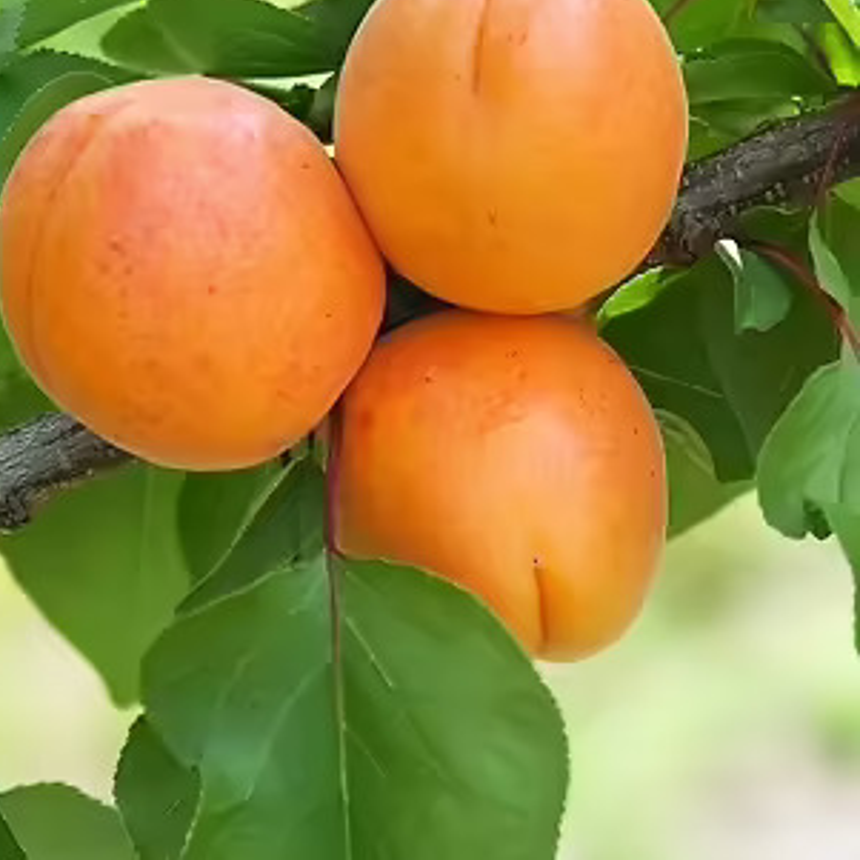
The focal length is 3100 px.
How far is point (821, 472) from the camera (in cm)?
38.1
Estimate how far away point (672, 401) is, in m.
0.452
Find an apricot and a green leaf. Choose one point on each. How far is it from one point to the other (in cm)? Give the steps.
Apricot: at (187, 272), depth ≈ 36.7 cm
Green leaf: at (367, 744), depth ≈ 37.7 cm
Gap in the image plane ≈ 6.1 cm
Depth gap = 37.7 - 36.7 = 1.0 cm
Straight-line distance = √(gap in the image plane² + depth gap²) = √(6.1² + 1.0²) = 6.2 cm
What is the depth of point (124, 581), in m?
0.503
